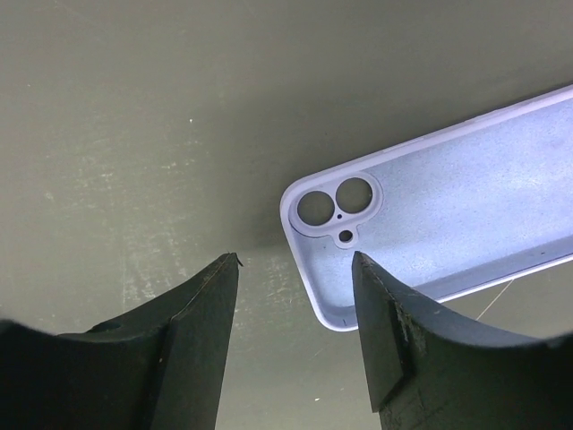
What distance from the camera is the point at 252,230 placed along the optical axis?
0.524ft

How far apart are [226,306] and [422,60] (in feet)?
0.407

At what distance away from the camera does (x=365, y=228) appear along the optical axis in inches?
6.29

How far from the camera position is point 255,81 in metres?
0.141

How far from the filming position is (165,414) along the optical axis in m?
0.072

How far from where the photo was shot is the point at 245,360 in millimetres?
181

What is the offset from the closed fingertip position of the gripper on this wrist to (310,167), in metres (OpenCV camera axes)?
(0.007, -0.040, 0.003)

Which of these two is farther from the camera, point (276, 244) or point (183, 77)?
point (276, 244)

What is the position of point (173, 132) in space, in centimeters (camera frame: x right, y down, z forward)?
(-4.9, -3.5, 14.5)

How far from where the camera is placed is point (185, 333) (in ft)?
0.265

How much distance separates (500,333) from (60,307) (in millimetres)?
183

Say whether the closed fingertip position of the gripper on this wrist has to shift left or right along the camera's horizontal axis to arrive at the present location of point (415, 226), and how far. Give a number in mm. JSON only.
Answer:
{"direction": "right", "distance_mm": 57}

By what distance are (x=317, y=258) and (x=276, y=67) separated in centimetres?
8.4

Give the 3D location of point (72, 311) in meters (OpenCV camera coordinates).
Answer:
(-0.106, 0.046, 0.167)

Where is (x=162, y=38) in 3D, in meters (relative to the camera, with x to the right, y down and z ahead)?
(-0.050, -0.069, 0.134)

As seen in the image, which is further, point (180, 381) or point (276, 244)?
point (276, 244)

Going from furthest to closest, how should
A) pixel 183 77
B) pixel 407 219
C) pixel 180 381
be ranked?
pixel 407 219 → pixel 183 77 → pixel 180 381

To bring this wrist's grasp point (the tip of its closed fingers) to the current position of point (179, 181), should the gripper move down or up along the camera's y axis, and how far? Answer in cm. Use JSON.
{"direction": "up", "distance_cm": 3.4}

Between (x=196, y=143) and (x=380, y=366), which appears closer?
(x=380, y=366)

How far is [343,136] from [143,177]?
0.087 meters

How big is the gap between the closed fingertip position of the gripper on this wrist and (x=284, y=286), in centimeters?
2.5

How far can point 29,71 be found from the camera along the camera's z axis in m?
0.135

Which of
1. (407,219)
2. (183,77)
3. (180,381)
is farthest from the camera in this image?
(407,219)

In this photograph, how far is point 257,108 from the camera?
14.4 centimetres

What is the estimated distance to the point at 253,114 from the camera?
0.474 feet

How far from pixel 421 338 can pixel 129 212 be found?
0.133 meters
